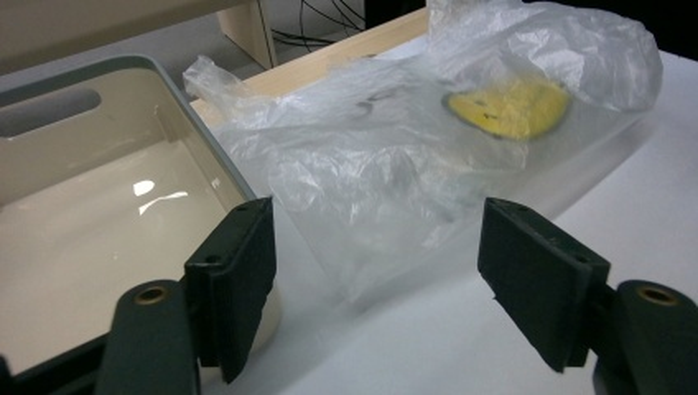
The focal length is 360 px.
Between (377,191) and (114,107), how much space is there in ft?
0.848

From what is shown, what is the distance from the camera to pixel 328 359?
0.715ft

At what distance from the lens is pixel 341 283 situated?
0.776 ft

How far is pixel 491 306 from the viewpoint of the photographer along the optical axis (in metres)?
0.234

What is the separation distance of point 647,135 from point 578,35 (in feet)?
0.388

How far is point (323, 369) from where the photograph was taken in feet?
0.703

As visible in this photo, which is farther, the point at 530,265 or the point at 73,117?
the point at 73,117

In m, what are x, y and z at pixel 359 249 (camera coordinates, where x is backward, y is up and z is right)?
(-0.232, -0.033, 0.007)

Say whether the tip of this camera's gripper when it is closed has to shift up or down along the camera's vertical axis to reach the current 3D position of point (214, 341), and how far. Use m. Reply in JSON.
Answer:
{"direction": "down", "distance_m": 0.021}

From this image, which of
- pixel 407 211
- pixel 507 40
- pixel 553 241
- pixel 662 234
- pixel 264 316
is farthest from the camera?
pixel 507 40

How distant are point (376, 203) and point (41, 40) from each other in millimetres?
1510

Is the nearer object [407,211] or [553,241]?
[553,241]

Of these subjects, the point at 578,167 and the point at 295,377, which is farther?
the point at 578,167

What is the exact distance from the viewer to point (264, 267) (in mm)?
89

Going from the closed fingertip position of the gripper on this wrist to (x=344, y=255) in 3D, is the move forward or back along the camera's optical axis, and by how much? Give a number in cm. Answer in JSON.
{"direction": "forward", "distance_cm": 11.9}

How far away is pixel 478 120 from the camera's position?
265mm

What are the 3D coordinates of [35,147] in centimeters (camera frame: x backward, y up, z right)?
(-30.2, 4.3, -26.7)

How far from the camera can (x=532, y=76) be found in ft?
1.008

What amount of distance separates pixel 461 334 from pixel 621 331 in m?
0.178

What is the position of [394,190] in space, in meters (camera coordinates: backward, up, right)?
(-0.232, 0.005, 0.030)

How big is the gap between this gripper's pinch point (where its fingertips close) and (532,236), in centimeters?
4.6

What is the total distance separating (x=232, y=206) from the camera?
0.815ft

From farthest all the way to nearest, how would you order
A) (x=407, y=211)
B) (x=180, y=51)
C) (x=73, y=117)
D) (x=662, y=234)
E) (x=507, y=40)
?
(x=180, y=51)
(x=507, y=40)
(x=73, y=117)
(x=662, y=234)
(x=407, y=211)

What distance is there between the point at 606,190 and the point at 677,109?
159mm

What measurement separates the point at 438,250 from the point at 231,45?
207.6cm

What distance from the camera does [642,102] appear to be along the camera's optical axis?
0.298 m

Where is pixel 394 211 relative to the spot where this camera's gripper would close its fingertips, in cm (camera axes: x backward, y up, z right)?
(-11.8, -0.1, 2.0)
